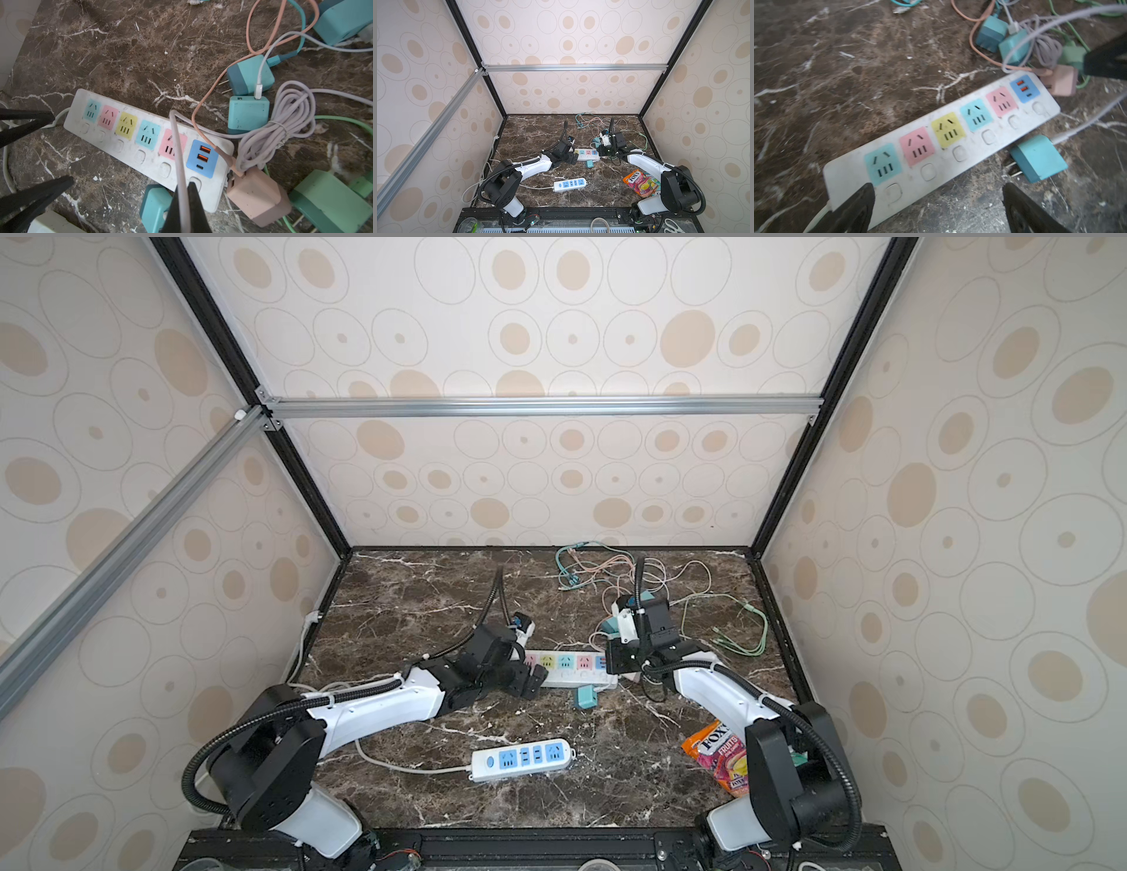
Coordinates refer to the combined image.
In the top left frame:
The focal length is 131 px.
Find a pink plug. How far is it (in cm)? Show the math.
Location: (256, 197)
Endpoints: (243, 212), (273, 180)
Size in the image = √((273 - 243)² + (212 - 180)²) = 44 px
Physical size ≈ 4.3 cm
Depth = focal length × physical size / size in the image = 131 × 4.3 / 44 = 12.8 cm
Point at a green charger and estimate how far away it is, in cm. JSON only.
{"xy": [330, 199], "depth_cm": 12.0}
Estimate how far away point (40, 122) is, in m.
0.176
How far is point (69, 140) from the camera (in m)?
0.280
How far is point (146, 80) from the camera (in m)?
0.244
